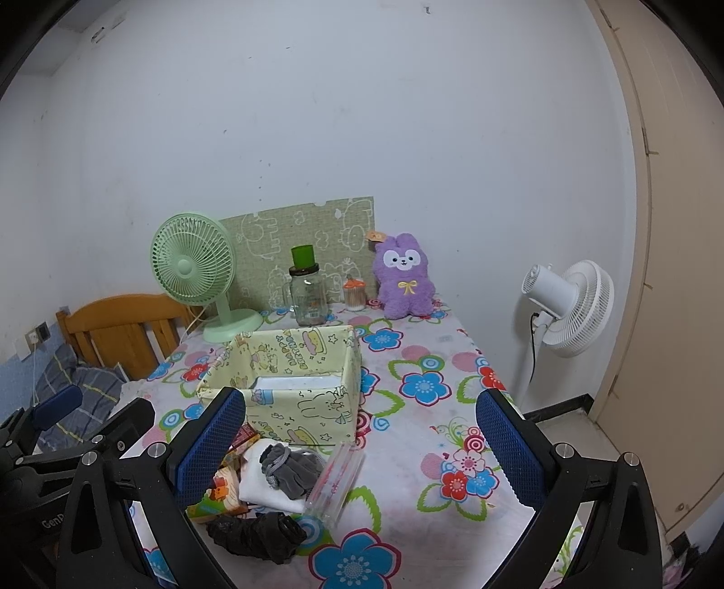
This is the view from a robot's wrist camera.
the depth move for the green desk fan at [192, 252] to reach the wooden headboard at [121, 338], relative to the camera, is farther
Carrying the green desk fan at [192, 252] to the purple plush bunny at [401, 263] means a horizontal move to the right in the frame.
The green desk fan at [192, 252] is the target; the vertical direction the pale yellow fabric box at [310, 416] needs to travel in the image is up.
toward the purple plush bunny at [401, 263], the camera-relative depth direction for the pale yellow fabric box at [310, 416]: farther
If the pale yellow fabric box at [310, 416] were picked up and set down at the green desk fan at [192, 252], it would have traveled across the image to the left.
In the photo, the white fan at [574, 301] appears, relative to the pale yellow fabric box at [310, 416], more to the right.
